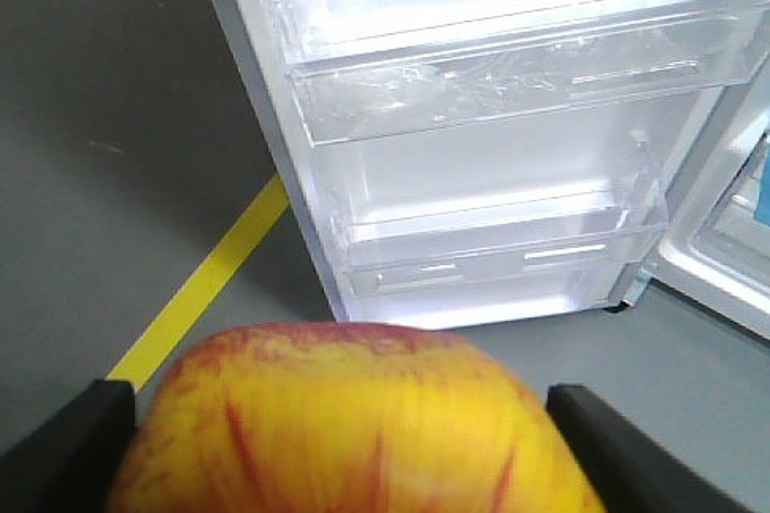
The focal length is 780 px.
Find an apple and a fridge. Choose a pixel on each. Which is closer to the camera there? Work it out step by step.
Apple: pixel (340, 486), depth ≈ 8.4 cm
Fridge: pixel (539, 100), depth ≈ 48.1 cm
Comparison: 8.4 < 48.1
Answer: apple
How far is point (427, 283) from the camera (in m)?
0.757
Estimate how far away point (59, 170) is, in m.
1.372
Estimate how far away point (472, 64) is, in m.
0.442
